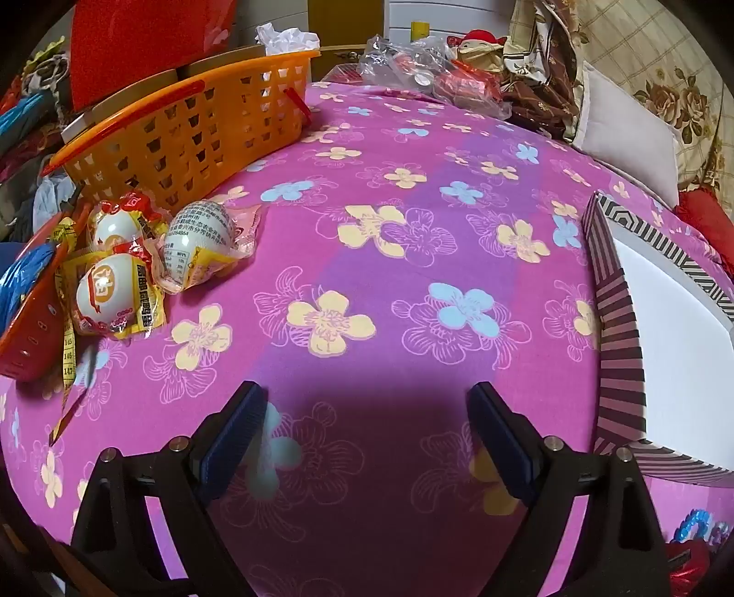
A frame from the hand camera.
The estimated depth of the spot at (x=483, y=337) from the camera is 13.5 cm.
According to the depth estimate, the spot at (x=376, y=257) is 16.5 cm from the camera.
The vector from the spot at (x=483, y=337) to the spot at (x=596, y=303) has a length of 10.2 cm.
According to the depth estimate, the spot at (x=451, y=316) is 14.2 cm from the camera.
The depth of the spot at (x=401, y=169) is 24.5 cm.
